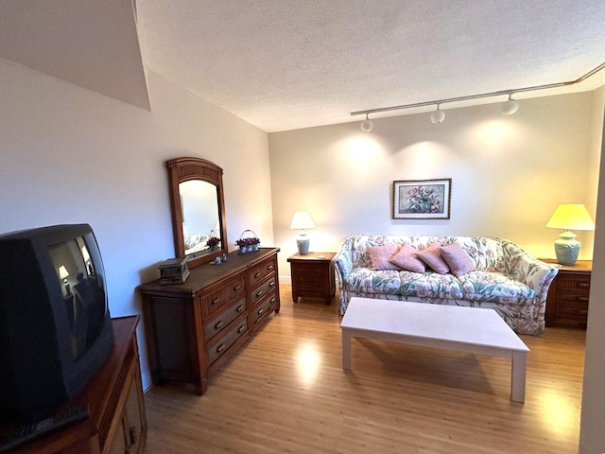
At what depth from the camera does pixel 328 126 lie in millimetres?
3904

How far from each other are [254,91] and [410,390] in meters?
2.94

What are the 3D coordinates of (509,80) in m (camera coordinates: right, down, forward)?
(2.04, -1.44, 2.55)

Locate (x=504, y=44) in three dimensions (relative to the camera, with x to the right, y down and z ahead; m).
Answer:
(1.49, -1.34, 1.91)

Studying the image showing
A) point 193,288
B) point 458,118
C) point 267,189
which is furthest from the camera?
point 267,189

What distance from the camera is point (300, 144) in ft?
13.3

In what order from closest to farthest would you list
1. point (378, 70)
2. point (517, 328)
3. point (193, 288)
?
point (193, 288), point (378, 70), point (517, 328)

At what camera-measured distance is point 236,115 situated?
10.7 feet

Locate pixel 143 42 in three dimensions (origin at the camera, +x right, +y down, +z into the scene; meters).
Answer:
(-1.05, -1.22, 1.71)

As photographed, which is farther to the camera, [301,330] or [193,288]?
[301,330]

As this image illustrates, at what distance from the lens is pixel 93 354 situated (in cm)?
104

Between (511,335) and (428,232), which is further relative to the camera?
(428,232)

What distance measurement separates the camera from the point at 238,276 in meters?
2.46

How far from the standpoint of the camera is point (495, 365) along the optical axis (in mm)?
2213

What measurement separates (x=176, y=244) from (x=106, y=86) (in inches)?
49.4

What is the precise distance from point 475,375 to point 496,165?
8.45 ft

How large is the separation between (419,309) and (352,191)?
6.70 feet

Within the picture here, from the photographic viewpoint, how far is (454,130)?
134 inches

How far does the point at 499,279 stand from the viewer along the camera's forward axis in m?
2.84

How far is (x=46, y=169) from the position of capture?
1441 millimetres

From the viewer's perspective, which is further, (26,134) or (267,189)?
(267,189)

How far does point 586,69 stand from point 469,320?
253 cm

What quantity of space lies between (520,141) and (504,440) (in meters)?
3.24
